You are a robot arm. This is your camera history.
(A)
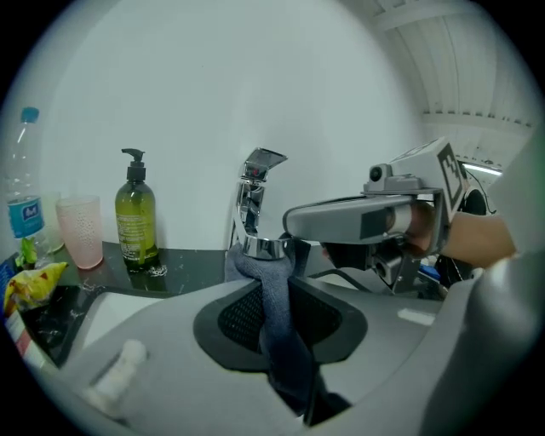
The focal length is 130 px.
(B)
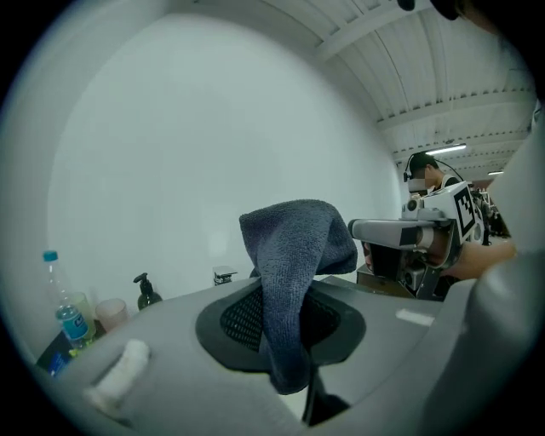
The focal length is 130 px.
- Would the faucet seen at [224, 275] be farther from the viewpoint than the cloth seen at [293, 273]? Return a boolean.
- true
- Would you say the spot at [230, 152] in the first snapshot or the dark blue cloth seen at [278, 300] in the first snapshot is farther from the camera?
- the spot at [230, 152] in the first snapshot
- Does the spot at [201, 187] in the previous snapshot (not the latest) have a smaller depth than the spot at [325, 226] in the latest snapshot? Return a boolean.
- false
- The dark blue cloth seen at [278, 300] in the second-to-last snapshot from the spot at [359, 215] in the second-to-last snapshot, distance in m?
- 0.079 m
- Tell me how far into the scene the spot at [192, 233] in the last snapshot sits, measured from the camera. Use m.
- 0.290 m
